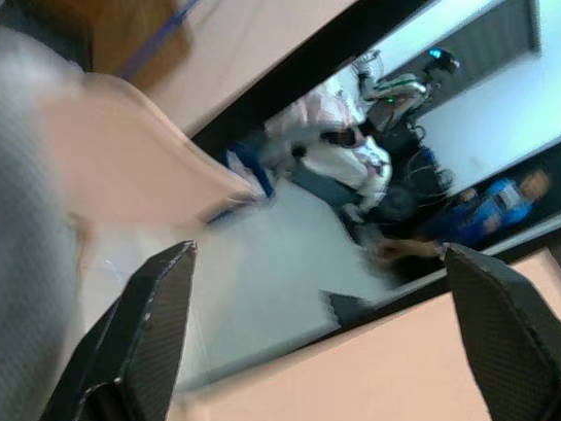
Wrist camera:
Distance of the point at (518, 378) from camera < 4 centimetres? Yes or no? No.
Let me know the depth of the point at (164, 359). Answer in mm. Around 82 millimetres.
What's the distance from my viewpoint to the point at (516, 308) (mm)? Around 77 millimetres.
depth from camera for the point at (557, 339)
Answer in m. Around 0.071 metres.
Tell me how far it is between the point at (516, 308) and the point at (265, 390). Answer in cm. Around 93.9 centimetres.
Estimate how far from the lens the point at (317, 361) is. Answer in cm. Around 90.5 centimetres.
